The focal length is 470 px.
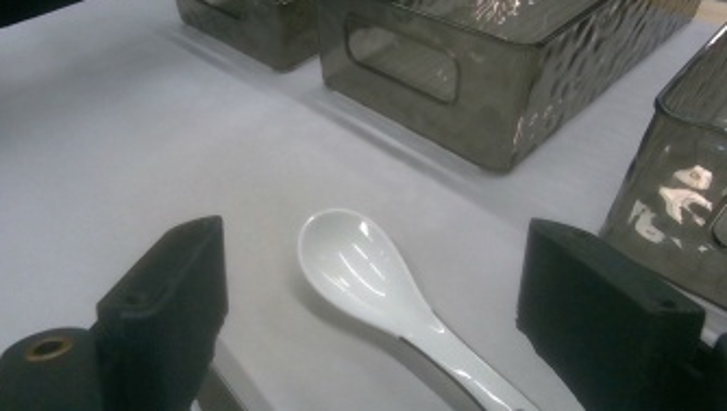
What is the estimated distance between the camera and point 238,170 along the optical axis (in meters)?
0.28

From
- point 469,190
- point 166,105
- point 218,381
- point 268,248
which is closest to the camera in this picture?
point 218,381

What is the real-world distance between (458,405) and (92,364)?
0.15m

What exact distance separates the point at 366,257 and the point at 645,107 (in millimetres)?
213

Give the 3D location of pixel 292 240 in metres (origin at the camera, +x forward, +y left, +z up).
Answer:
(0.239, 0.036, -0.018)

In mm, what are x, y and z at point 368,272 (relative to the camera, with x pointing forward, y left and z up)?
(208, -2, -30)

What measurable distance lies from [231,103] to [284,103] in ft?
0.12

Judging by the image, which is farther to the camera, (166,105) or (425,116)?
(166,105)

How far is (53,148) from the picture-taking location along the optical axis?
0.30 m

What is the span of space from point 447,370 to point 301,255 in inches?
3.00

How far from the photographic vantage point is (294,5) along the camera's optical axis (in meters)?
0.32

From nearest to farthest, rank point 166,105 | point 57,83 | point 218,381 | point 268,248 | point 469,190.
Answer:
point 218,381 → point 268,248 → point 469,190 → point 166,105 → point 57,83

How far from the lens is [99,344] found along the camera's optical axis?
0.06 metres

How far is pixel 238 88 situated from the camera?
342 mm

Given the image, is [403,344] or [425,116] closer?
[403,344]

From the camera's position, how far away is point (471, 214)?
24.7 centimetres

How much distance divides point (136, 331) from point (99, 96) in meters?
0.34

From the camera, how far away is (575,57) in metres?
0.25

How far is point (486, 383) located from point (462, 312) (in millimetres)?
39

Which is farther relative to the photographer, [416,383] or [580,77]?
[580,77]

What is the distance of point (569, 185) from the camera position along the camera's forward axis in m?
0.26

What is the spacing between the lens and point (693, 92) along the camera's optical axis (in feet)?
0.76

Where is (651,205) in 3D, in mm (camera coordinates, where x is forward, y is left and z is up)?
(196, -114, 0)
